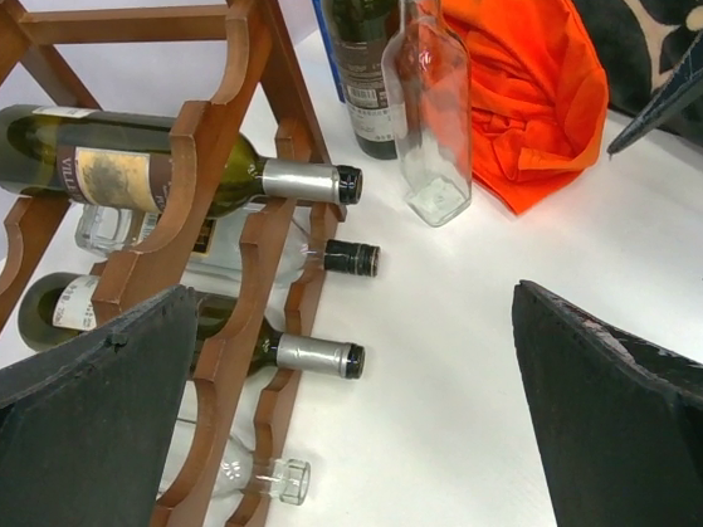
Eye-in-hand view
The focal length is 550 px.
Holding the camera still, in which sideways direction must the wine bottle located at (55, 316) be moved to be centred in the image?

right

Along the image's horizontal axis, which side of the wine rack located at (15, 35) do the jaws fall on?

right

If someone slid the wine rack located at (15, 35) over to the wine bottle located at (55, 316), would it travel up or down in the frame?

down

Moving 300 mm along the pointing direction, do the gripper's fingertips overshoot the wine bottle located at (55, 316)?

yes

Is it true that advancing the gripper 450 mm would make its fingertips undershoot the wine rack located at (15, 35)?

no

